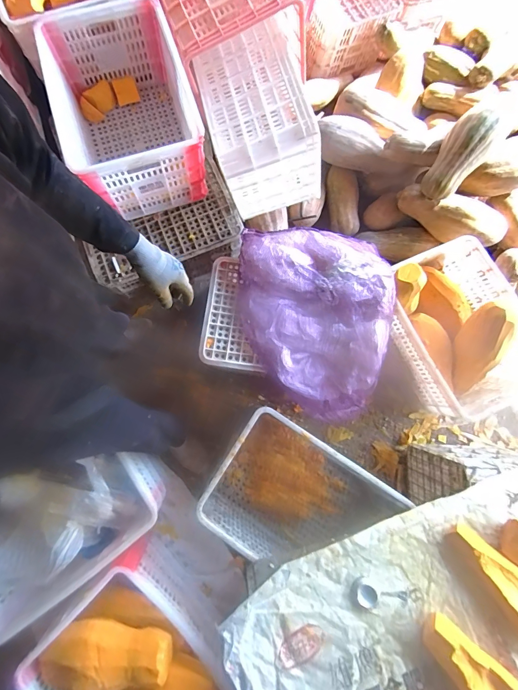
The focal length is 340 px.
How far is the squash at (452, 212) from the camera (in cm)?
123.6
